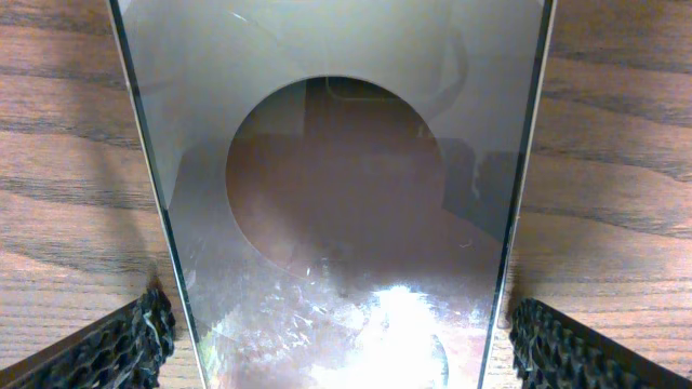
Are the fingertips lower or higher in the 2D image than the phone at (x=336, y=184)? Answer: Lower
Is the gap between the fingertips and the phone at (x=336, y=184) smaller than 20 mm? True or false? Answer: False
